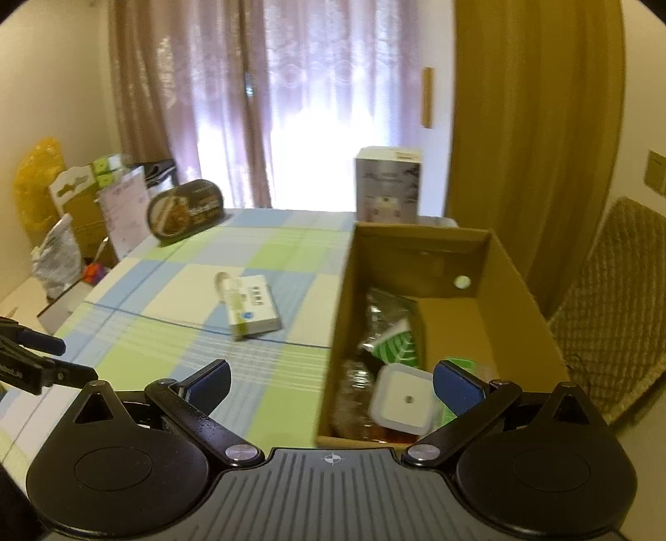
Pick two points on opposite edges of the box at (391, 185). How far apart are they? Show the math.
Real size ≈ 12.5 cm
Edges: (356, 184), (419, 186)
Size in the image = √((419 - 356)² + (186 - 184)²) = 63 px
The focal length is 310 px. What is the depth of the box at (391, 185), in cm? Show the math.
Distance = focal length × real size / size in the image = 310 × 12.5 / 63 = 61.5 cm
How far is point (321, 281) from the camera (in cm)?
55.7
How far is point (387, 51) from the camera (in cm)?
110.8
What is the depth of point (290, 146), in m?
1.478
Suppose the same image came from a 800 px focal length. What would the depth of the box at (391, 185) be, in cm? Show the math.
Distance = focal length × real size / size in the image = 800 × 12.5 / 63 = 158.7 cm
